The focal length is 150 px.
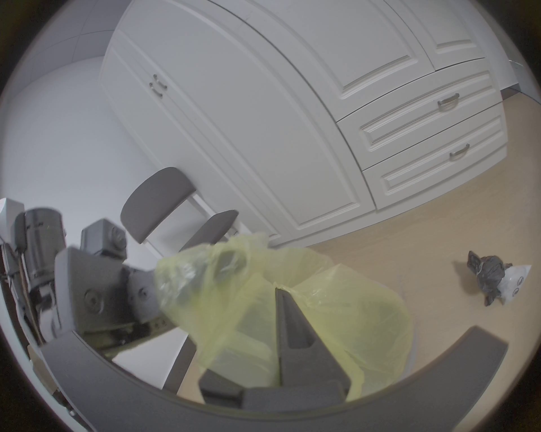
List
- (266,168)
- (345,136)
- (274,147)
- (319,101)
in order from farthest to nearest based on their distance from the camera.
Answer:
(266,168)
(274,147)
(345,136)
(319,101)

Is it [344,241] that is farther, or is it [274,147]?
[344,241]

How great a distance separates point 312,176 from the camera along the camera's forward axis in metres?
0.505

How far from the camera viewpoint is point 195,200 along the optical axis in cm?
68.2

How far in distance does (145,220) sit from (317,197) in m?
0.764

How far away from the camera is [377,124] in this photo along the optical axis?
1.074 feet

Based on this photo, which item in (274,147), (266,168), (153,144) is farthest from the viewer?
(153,144)

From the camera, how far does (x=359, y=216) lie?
0.549 metres

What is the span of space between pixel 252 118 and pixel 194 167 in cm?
36.0

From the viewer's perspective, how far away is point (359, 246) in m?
0.534

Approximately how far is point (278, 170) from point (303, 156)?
10.5 cm

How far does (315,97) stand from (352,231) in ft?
1.816

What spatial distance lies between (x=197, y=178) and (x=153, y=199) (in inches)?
9.37

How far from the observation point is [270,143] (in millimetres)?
469

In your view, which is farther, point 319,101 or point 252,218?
point 252,218

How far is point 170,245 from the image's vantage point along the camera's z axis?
799 mm

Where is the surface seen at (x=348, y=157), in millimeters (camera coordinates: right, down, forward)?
(255, -194, 422)

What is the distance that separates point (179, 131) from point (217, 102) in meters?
0.236

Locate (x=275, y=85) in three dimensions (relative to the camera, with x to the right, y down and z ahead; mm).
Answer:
(16, -391, 343)

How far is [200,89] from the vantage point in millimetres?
386

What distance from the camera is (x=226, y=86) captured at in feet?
1.213

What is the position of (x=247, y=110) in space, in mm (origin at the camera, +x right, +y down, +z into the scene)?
(-75, -349, 413)
